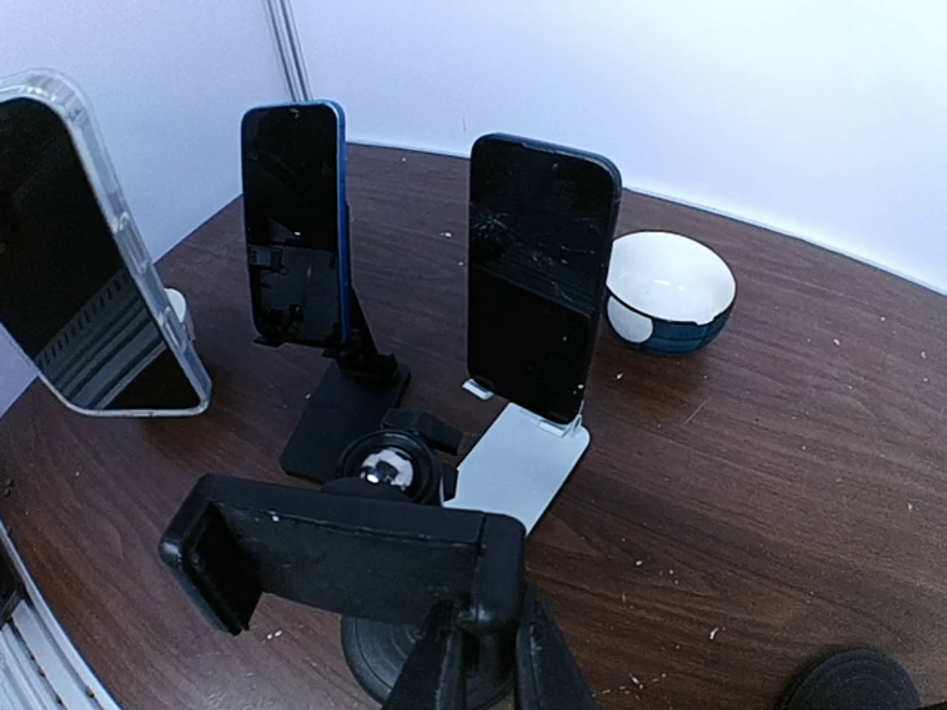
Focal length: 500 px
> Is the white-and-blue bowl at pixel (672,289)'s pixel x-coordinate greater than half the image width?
Yes
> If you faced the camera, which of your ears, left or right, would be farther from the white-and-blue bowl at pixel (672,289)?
Right
